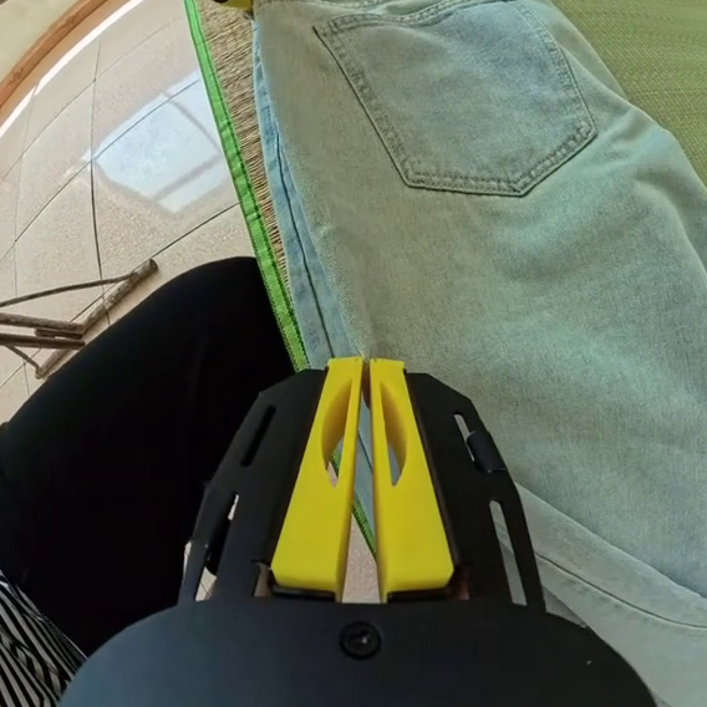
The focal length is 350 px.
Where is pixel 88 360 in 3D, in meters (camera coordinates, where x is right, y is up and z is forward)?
(-0.172, -0.002, 0.191)

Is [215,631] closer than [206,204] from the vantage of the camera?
Yes

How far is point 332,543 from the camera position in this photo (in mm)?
63

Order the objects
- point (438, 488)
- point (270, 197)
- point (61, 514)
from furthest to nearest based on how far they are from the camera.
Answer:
point (270, 197), point (61, 514), point (438, 488)

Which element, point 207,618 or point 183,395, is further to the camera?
point 183,395

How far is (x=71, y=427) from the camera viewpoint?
172 millimetres

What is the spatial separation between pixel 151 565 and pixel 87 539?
0.045 m

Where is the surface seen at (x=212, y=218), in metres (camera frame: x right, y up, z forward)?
(-0.349, 0.337, 0.799)

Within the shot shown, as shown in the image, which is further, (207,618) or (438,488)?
(438,488)

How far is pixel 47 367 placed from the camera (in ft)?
2.859

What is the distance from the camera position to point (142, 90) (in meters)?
0.914

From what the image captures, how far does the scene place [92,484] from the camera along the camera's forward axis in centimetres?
16.8

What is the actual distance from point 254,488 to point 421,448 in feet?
0.134

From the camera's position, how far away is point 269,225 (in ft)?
0.757

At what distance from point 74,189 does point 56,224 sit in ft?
0.447

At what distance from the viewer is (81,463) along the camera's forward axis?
0.168 meters

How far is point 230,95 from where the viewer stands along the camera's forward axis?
0.823 ft

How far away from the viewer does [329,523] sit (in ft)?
0.220

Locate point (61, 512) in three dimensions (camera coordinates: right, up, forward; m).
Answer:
(-0.178, -0.093, 0.155)

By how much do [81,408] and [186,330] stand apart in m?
0.084

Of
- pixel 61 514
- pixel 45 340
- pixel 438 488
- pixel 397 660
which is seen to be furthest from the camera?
pixel 45 340

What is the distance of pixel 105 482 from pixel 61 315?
106.4 cm

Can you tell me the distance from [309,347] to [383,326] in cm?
4.6
